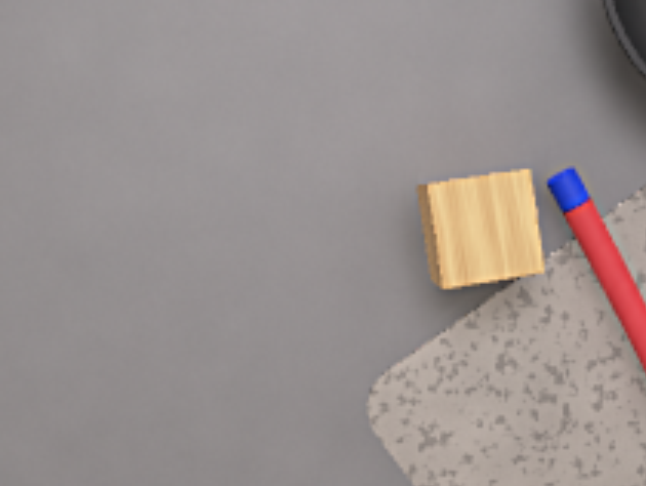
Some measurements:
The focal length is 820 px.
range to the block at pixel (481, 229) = 26.7 cm
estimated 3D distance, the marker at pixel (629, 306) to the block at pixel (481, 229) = 7.1 cm
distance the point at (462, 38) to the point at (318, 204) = 8.3 cm
